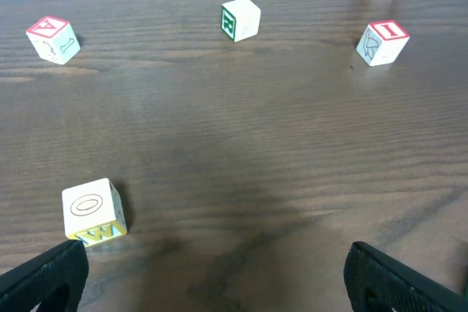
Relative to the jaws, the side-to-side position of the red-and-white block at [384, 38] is 16 centimeters right.
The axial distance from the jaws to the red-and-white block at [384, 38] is 22 centimeters.
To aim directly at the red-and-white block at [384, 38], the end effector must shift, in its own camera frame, up.
